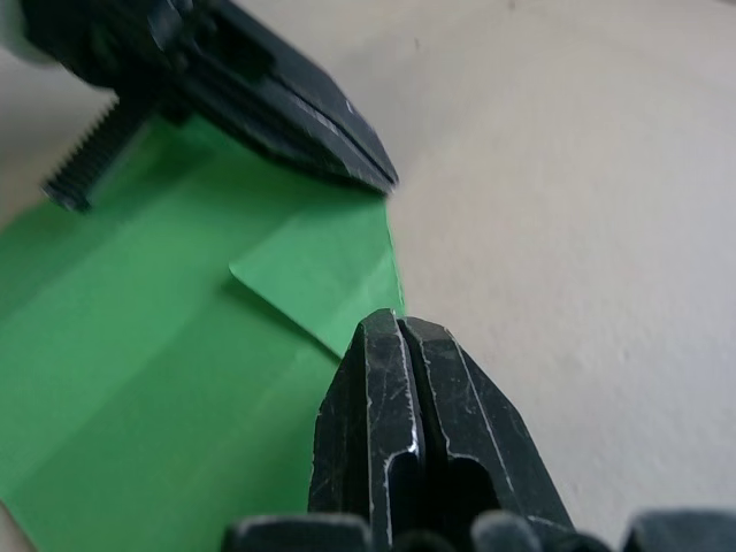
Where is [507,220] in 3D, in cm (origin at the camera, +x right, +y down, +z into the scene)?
(4.6, -1.8, 15.1)

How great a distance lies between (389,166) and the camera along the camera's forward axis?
0.497ft

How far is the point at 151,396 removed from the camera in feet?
0.362

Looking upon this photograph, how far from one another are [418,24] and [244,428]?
20.3cm

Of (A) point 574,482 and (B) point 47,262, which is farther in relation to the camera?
(B) point 47,262

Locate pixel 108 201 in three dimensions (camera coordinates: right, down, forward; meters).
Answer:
(-0.087, -0.024, 0.149)

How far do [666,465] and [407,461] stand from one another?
0.082 metres

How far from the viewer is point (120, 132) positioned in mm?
135

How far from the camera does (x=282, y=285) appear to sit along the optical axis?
0.413ft

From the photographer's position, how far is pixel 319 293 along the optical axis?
125 millimetres

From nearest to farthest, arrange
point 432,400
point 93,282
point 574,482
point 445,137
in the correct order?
point 432,400, point 574,482, point 93,282, point 445,137

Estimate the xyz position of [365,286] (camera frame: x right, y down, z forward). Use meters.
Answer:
(-0.001, 0.004, 0.131)

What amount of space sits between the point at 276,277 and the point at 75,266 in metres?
0.062

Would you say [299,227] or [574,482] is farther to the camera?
[299,227]

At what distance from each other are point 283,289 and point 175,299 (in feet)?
0.101

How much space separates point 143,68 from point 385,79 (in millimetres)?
101

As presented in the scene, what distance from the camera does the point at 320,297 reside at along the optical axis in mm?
124

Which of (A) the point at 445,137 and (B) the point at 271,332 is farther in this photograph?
(A) the point at 445,137

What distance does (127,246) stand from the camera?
137mm

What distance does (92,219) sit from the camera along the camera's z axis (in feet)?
0.476

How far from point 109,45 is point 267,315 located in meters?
0.092

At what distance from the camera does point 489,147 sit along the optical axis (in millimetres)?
171

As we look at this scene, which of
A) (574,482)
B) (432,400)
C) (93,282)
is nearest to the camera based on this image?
(432,400)
